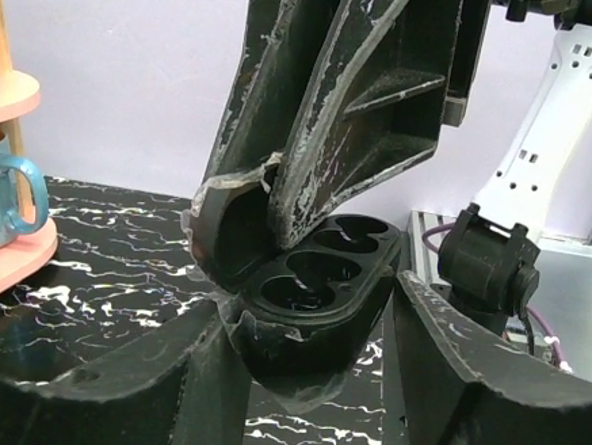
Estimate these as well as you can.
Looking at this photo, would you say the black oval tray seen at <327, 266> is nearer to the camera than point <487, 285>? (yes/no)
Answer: yes
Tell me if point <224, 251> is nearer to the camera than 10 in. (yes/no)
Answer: yes
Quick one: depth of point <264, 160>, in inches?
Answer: 5.2 in
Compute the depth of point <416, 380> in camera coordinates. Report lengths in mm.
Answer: 107 mm
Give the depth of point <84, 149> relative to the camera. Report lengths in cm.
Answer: 84.5 cm
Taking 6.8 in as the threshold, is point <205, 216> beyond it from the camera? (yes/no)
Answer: no
